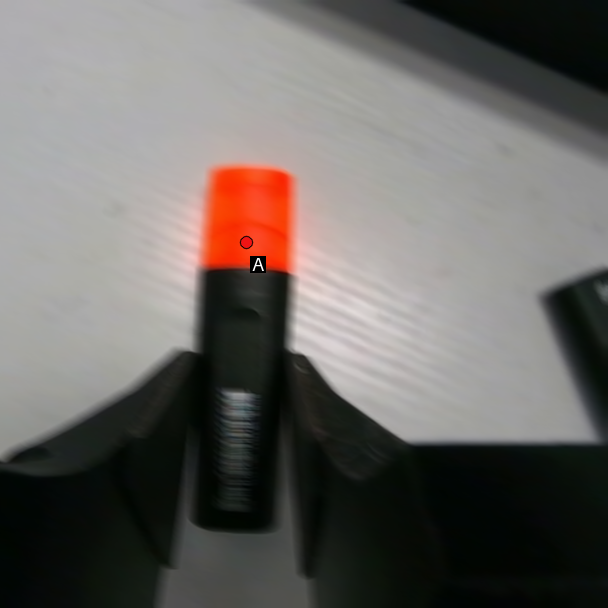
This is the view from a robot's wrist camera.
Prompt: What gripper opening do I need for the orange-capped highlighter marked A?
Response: 1.0 inches

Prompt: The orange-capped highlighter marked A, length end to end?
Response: 4.0 inches

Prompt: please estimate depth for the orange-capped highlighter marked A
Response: 5.6 inches

